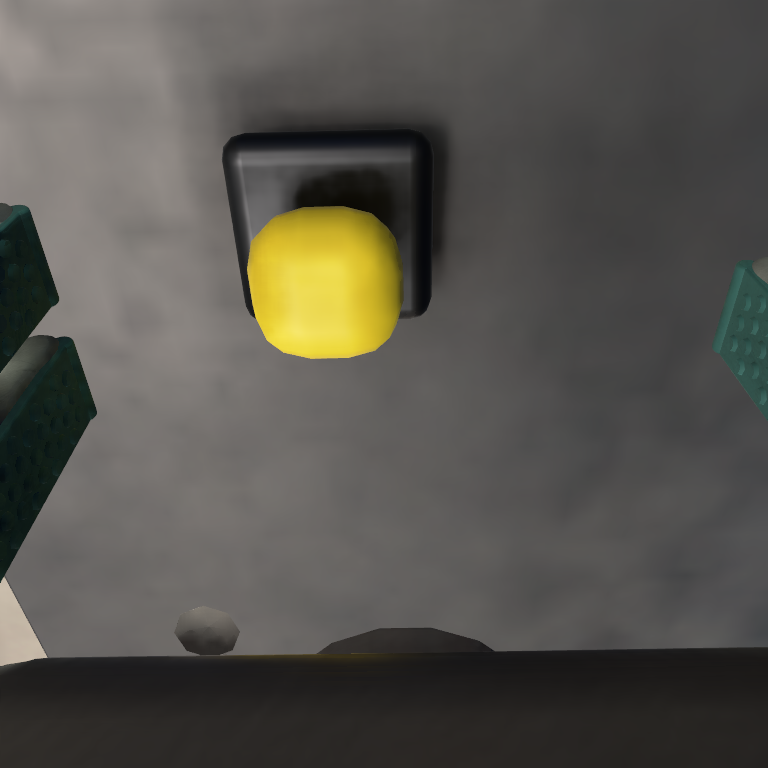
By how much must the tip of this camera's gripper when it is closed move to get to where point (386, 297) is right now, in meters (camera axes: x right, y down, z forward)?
(-0.001, -0.005, 0.019)

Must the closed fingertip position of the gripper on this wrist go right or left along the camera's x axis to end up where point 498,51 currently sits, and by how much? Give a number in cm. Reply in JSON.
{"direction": "right", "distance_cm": 2.5}

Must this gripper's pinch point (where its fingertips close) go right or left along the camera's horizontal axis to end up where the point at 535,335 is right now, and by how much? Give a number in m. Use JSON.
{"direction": "right", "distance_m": 0.043}

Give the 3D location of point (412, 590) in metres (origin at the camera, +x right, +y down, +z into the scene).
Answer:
(0.011, 0.082, 0.286)

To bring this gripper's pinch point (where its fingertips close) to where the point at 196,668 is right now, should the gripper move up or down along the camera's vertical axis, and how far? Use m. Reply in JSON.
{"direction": "down", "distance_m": 0.023}

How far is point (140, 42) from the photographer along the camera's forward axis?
0.542 ft

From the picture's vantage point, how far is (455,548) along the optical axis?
0.888 ft

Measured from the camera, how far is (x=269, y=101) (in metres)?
0.173

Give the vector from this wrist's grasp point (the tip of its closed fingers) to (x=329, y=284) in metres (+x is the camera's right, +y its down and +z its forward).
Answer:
(-0.013, -0.007, 0.013)

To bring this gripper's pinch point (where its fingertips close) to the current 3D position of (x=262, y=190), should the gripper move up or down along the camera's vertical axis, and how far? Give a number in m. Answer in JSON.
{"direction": "up", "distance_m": 0.032}

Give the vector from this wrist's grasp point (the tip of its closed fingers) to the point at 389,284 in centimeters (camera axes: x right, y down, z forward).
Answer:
(-0.1, -0.7, 1.8)

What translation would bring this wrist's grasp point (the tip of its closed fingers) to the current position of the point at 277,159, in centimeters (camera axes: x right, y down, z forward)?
(-2.6, -3.8, 3.2)

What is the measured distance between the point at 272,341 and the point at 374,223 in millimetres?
34

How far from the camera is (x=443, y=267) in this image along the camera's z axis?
0.656 feet

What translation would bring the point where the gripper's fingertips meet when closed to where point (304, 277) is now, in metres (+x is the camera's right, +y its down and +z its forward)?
(-0.018, -0.008, 0.012)

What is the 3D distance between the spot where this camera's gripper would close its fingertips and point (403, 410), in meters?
0.101

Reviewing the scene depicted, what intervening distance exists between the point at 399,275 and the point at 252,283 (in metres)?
0.031

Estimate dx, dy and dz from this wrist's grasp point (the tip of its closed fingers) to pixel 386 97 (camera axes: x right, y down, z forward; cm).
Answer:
(-0.1, -5.5, 4.1)

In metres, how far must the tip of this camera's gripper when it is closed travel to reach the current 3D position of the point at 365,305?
0.018

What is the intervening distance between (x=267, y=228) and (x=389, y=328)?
0.033m
